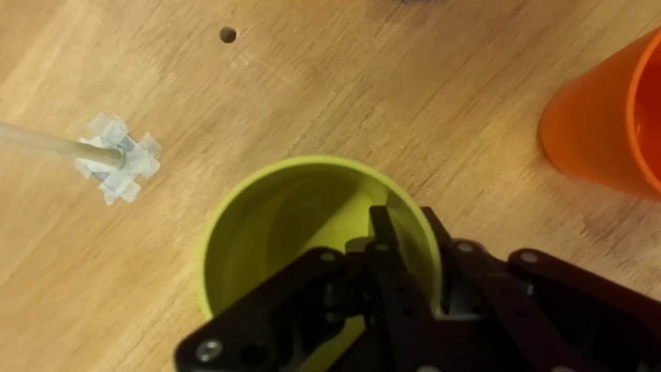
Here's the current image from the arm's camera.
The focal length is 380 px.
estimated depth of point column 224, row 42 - 21.9 centimetres
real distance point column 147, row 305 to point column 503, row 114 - 24.0 centimetres
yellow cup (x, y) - column 294, row 221
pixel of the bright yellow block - Bright yellow block not visible
